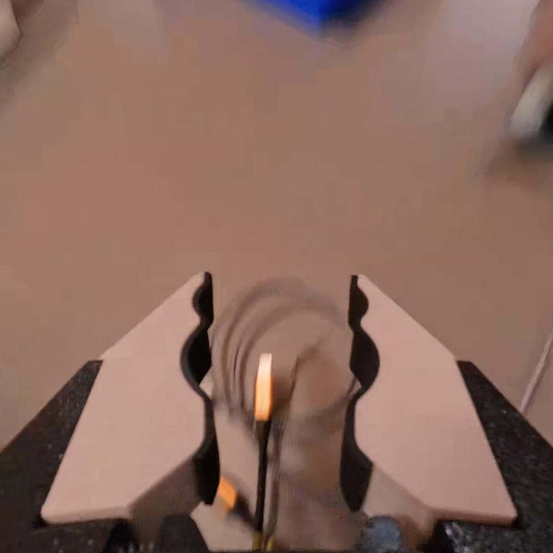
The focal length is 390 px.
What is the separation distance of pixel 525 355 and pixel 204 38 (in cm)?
35.2

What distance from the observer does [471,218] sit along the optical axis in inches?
9.81

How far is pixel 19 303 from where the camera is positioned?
0.278 meters

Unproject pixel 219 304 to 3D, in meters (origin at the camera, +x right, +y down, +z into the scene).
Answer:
(-0.036, 0.020, 0.252)

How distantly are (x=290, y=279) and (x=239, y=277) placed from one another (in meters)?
0.034

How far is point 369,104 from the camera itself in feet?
0.989

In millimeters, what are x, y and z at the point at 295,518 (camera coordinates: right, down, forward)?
(10, 127, 190)

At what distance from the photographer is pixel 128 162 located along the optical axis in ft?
1.041

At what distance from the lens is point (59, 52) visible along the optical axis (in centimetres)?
38.6

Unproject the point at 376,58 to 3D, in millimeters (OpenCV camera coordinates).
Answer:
(78, -166, 319)

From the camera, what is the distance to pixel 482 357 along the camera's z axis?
0.211 m

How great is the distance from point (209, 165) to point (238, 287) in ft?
0.341

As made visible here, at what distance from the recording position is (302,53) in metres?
0.334

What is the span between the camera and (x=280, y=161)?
0.293m

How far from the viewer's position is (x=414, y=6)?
1.100 ft
